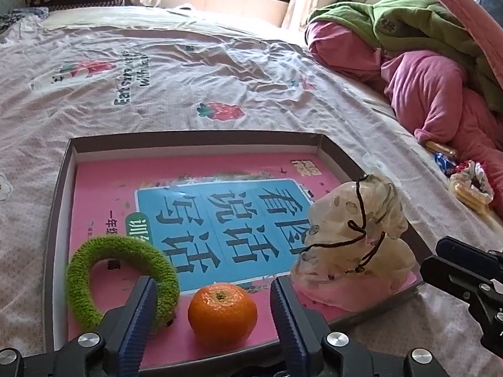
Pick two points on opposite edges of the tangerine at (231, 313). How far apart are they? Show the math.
Real span ≈ 4.0 cm
Edge pixels: (190, 327), (257, 305)
Apparent span = √((257 − 190)² + (327 − 305)²) = 71 px
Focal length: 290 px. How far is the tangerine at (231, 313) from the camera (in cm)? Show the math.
Depth = focal length × real span ÷ apparent span = 290 × 4.0 ÷ 71 = 16.3 cm
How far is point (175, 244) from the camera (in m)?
0.223
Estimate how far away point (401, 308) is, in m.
0.204
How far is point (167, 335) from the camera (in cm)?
16.6
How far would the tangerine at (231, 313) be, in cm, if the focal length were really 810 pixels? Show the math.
Depth = focal length × real span ÷ apparent span = 810 × 4.0 ÷ 71 = 45.6 cm
